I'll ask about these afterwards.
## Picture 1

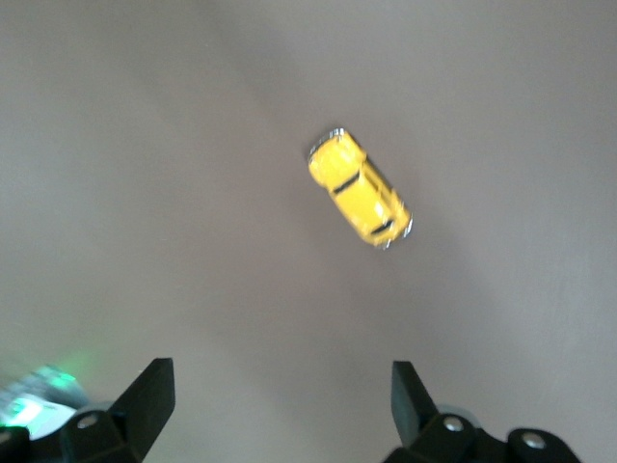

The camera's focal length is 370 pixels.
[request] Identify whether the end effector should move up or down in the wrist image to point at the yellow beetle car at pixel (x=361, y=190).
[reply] up
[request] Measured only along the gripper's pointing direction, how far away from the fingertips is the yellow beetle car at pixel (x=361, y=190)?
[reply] about 6 inches
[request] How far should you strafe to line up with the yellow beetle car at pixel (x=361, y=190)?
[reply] right by 2 inches
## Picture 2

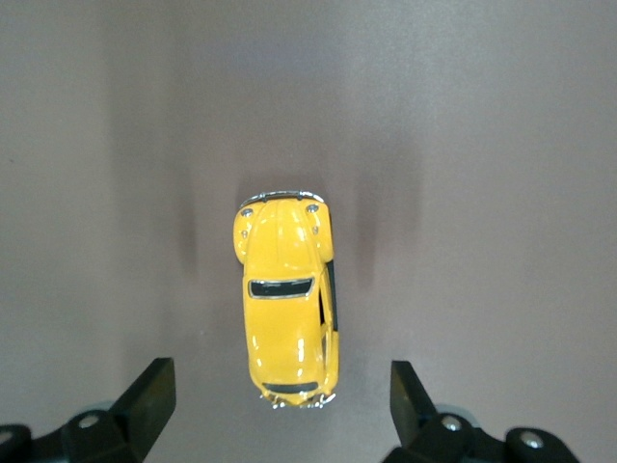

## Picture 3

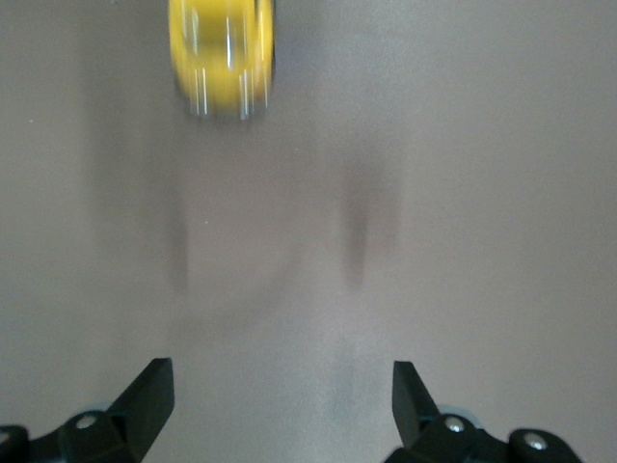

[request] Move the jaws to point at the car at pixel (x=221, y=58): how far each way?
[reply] left by 1 inch, up by 5 inches
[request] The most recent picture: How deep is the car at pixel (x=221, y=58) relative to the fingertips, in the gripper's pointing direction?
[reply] about 1 inch
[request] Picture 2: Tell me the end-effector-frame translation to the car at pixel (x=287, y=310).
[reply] right by 0 inches, up by 1 inch, back by 0 inches
